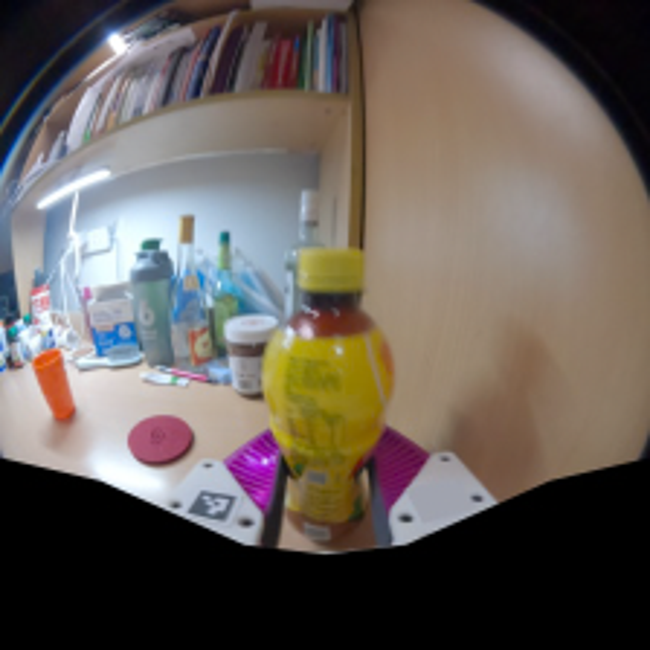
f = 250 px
Prompt: Relative to the camera, is the red lid near (161, 439) farther off than the capped bottle near (326, 407)?
(A) No
(B) Yes
Response: B

Prompt: How far is the point at (221, 352) from where the picture was taken?
(A) 32.9 in
(B) 18.0 in
(C) 9.8 in
Response: B

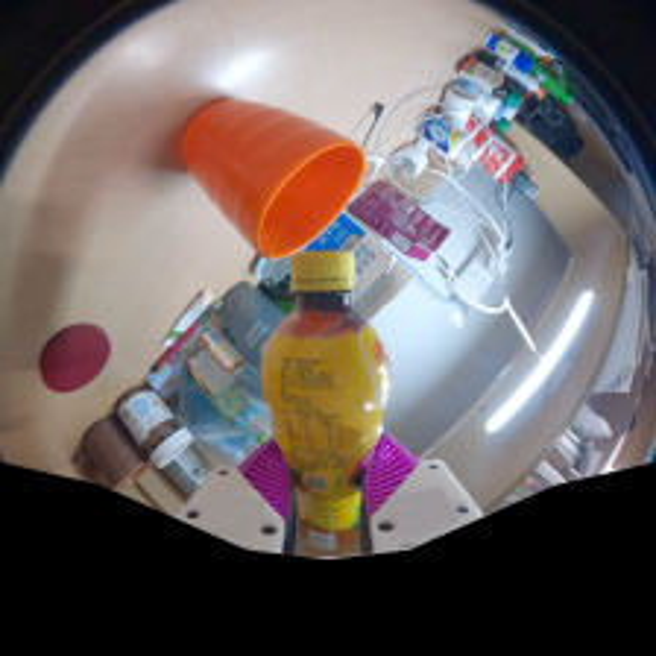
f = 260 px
Prompt: Relative to the camera, is the point at (267, 297) farther off than the white table near (543, 323)?
(A) No
(B) Yes
Response: A

Prompt: How far is the point at (414, 224) from where the picture was taken?
(A) 22.2 in
(B) 32.7 in
(C) 48.1 in
(D) 15.1 in
Response: D

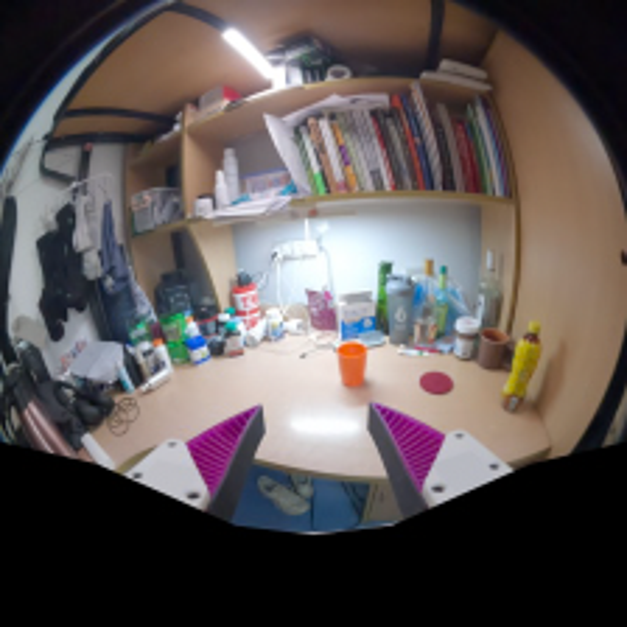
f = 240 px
Prompt: Relative to the camera, is the point at (272, 110) farther off than the point at (438, 485)?
(A) Yes
(B) No
Response: A

Prompt: How far is the desk near (295, 407) from where the picture was taken?
(A) 10.7 in
(B) 5.3 in
(C) 43.1 in
(D) 21.5 in
Response: D

